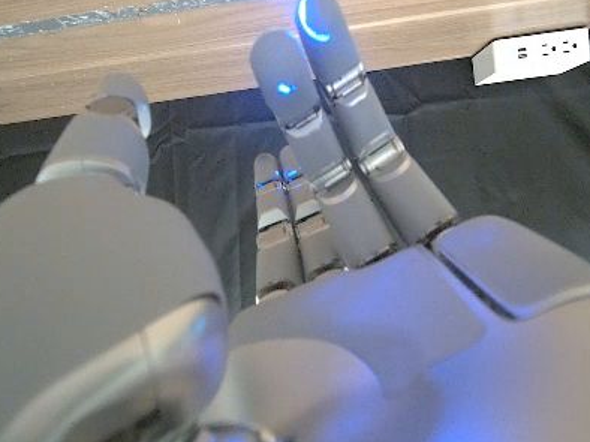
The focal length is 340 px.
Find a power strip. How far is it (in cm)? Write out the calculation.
Position in the image: (539, 54)
Endpoints: (528, 36), (534, 76)
Size in pixels = √((534 - 528)² + (76 - 36)²) = 40 px
Real size ≈ 5.8 cm
Distance from the camera = focal length × real size / size in pixels = 340 × 5.8 / 40 = 49.3 cm
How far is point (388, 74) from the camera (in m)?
0.551
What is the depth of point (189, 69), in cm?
44.1
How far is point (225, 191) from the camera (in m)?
0.555
